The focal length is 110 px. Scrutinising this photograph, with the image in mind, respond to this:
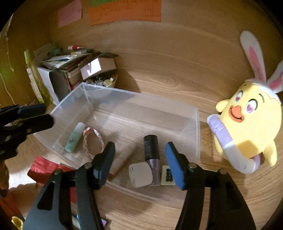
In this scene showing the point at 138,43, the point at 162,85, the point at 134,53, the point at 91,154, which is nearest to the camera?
the point at 91,154

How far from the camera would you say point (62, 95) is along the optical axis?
252 millimetres

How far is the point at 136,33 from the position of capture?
0.20 meters

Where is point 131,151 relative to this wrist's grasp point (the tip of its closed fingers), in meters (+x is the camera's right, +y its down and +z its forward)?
(-0.016, 0.025, 0.062)

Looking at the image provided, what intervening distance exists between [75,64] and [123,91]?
168 mm

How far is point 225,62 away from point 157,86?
193 millimetres

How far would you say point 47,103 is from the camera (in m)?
0.28

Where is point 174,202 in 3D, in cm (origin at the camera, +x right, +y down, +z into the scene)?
(5.8, 14.2, 13.5)

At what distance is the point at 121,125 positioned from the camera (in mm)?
242

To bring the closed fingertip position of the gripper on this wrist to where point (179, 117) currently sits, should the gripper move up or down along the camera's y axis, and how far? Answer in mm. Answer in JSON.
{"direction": "up", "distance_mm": 37}

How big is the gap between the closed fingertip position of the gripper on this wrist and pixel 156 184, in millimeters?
74

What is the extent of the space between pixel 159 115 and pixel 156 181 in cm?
12.5

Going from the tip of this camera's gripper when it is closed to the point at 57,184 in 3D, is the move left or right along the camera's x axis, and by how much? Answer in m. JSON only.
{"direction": "left", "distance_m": 0.059}

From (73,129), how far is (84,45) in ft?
0.86

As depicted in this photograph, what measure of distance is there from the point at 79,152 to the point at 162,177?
165mm

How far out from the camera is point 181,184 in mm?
63

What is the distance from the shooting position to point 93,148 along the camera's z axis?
0.659 ft

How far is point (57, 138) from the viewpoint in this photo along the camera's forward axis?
0.18m

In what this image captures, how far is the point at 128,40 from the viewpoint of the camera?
0.22 m

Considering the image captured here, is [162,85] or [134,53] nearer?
[134,53]

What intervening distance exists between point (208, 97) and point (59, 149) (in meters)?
0.38

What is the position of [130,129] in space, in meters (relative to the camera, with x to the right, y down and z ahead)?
(-0.021, 0.026, 0.236)

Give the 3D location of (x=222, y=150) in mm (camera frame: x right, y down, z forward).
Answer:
(156, 64, 156)

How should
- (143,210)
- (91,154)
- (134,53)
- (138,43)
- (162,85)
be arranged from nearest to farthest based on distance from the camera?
(143,210) < (91,154) < (138,43) < (134,53) < (162,85)

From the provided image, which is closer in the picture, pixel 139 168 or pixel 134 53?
pixel 139 168

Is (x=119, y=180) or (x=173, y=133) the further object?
(x=173, y=133)

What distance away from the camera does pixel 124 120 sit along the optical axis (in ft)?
0.82
